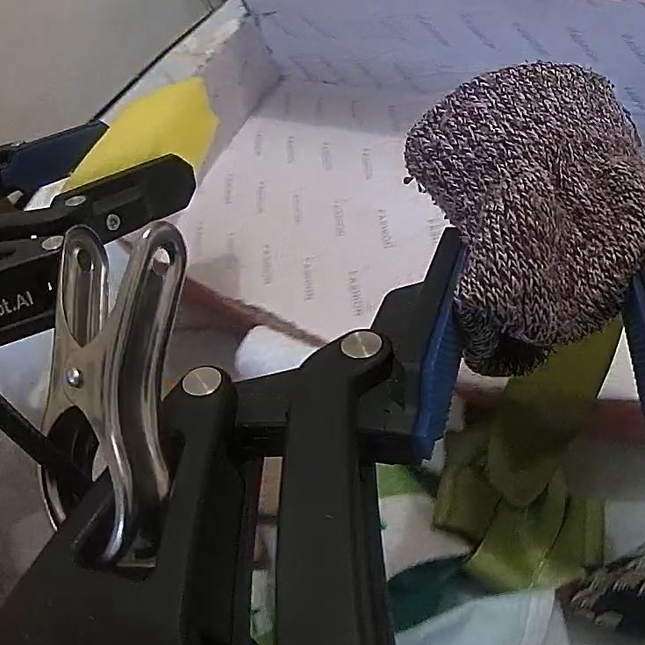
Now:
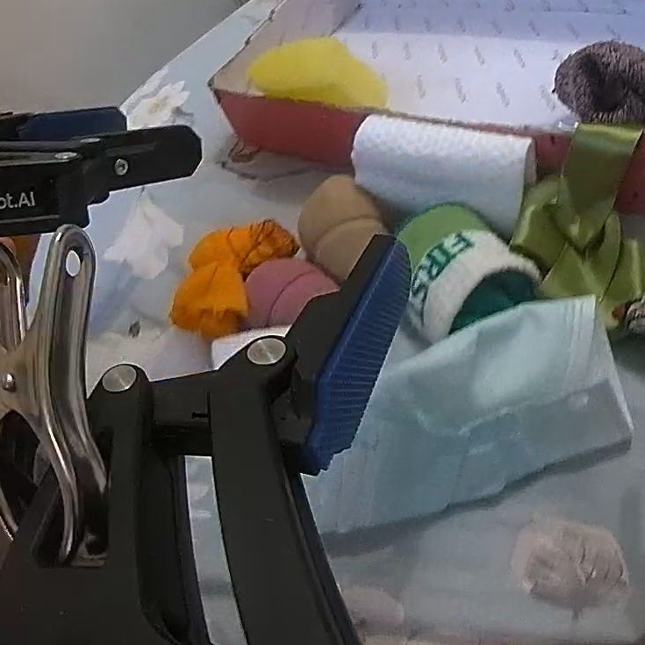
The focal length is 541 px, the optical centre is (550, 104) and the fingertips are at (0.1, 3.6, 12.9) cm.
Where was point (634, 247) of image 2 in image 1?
[584, 503]
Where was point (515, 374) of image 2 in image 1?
out of view
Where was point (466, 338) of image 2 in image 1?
out of view
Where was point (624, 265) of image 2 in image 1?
[571, 522]
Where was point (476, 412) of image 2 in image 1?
out of view
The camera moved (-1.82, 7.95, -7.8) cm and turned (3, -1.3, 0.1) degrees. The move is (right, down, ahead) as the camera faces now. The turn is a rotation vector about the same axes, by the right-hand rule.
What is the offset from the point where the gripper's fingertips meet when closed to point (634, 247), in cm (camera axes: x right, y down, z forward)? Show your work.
Match in image 1: (584, 503)
Lens distortion: too large to triangulate
Estimated depth ≈ 20.9 cm
Right of the camera ≈ 3.3 cm
Down from the camera ≈ 5.7 cm
Offset = (right, down, depth) - fingertips = (3.3, 5.7, 20.9) - (0.1, 3.6, 12.9) = (3.2, 2.1, 8.0) cm
Would the fingertips close on that exact spot? no
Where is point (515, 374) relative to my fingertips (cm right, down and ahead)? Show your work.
Match in image 1: out of view, so can't triangulate
Estimated depth ≈ 15.3 cm
Right of the camera ≈ -1.1 cm
Down from the camera ≈ 8.4 cm
Offset = (right, down, depth) - fingertips = (-1.1, 8.4, 15.3) - (0.1, 3.6, 12.9) = (-1.2, 4.8, 2.4) cm
Would the fingertips close on that exact spot? no
